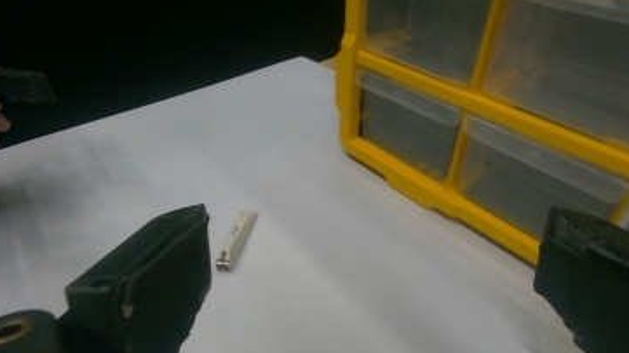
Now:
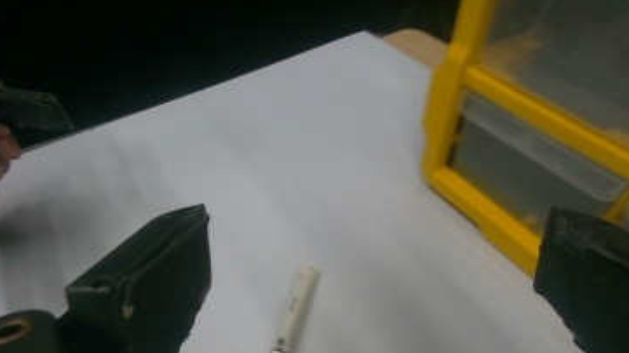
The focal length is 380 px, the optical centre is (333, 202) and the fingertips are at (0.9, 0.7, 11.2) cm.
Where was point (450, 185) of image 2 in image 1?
[362, 148]
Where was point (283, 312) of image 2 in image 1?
[226, 233]
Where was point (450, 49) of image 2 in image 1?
[343, 39]
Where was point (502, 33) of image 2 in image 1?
[381, 27]
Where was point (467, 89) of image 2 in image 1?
[361, 67]
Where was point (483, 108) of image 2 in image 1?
[374, 79]
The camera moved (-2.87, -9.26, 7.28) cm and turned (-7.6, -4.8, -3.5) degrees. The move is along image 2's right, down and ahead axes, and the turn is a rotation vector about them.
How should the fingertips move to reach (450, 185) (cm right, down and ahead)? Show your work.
Same point in image 1: (362, 148)
Lens distortion: small
Corrected for the turn = (362, 148) rotated by (7.6, 4.8, 3.5) degrees = (401, 97)
Parallax in y = 97 - 185 = -88 px
Pixels from centre = 97 - 202 = -105 px
Depth = (focal length * move down - pixels from centre * move ahead) / parallax = (380 * (-9.26) - (-105) * 7.28) / (-88) = (-3518.8 - (-764.4)) / (-88) = -2754.4 / (-88) = 31.3 cm
Right of the camera = (x - centre x) * depth / focal length = (450 - 333) * 31.3 / 380 = 9.6 cm
Down from the camera = (y - centre y) * depth / focal length = (185 - 202) * 31.3 / 380 = -1.4 cm
From the fingertips = (right, down, depth) - fingertips = (9.6, -1.4, 31.3) - (0.9, 0.7, 11.2) = (8.7, -2.1, 20.1) cm
Is that point where the fingertips would close? no
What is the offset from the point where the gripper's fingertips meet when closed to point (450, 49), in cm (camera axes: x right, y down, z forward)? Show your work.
Same point in image 1: (343, 39)
Lens distortion: small
Corrected for the turn = (343, 39) rotated by (7.6, 4.8, 3.5) degrees = (389, -24)
Parallax in y = -24 - 49 = -73 px
Pixels from centre = -24 - 202 = -226 px
Depth = (focal length * move down - pixels from centre * move ahead) / parallax = (380 * (-9.26) - (-226) * 7.28) / (-73) = (-3518.8 - (-1645.28)) / (-73) = -1873.52 / (-73) = 25.7 cm
Right of the camera = (x - centre x) * depth / focal length = (450 - 333) * 25.7 / 380 = 7.9 cm
Down from the camera = (y - centre y) * depth / focal length = (49 - 202) * 25.7 / 380 = -10.3 cm
From the fingertips = (right, down, depth) - fingertips = (7.9, -10.3, 25.7) - (0.9, 0.7, 11.2) = (7.0, -11.0, 14.5) cm
Is that point where the fingertips would close? no
